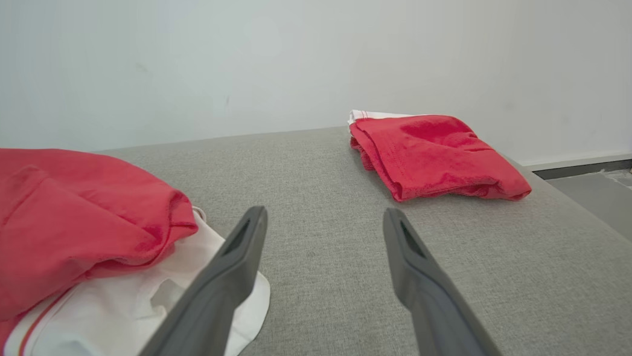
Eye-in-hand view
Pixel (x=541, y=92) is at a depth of 75.2 cm.
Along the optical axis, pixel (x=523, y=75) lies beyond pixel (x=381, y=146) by 43.2 cm.
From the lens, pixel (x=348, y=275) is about 21.3 cm away.
